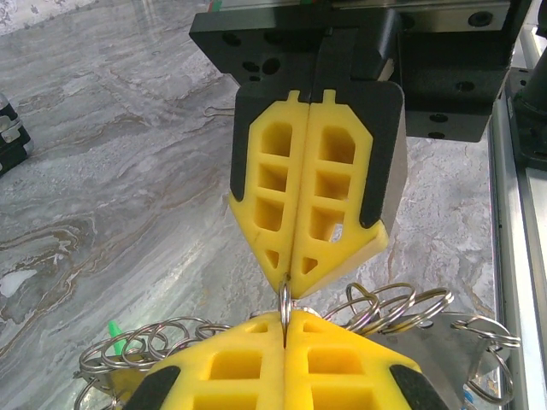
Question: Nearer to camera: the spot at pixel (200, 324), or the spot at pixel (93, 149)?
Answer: Should be the spot at pixel (200, 324).

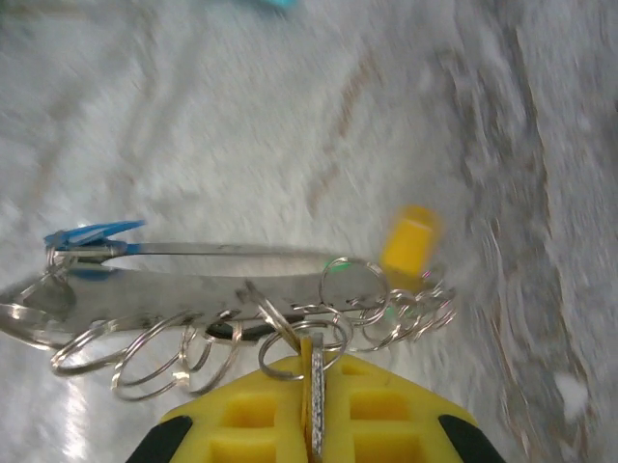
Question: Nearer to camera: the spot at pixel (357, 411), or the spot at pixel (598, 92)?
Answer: Should be the spot at pixel (357, 411).

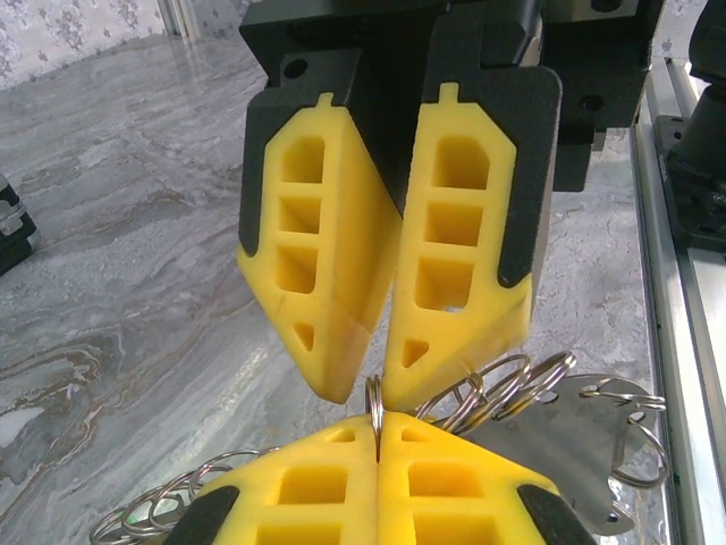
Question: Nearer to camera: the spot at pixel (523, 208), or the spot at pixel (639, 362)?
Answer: Should be the spot at pixel (523, 208).

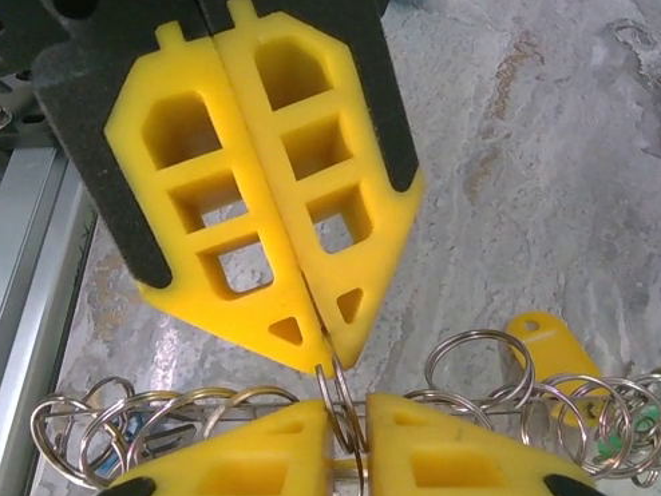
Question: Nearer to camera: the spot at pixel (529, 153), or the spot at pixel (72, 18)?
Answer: Should be the spot at pixel (72, 18).

